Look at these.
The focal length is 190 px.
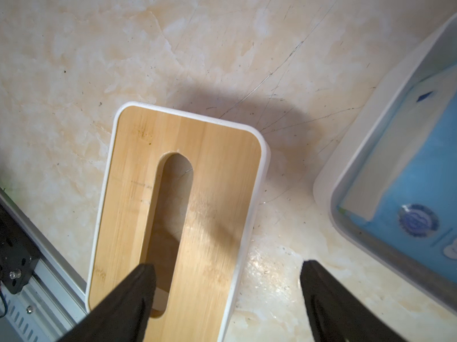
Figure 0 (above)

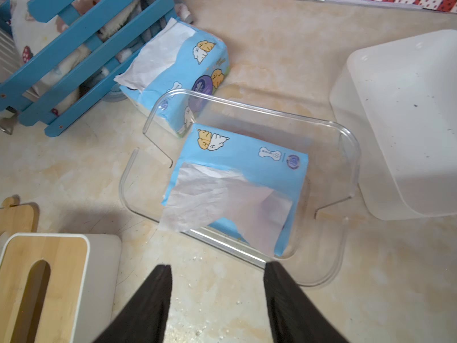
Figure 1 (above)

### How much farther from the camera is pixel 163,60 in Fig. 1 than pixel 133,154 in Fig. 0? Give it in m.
0.128m

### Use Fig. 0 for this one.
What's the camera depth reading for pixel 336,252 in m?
0.161m

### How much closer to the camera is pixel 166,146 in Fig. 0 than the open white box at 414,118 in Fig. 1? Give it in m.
0.135m

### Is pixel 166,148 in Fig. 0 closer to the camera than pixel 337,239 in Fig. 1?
Yes

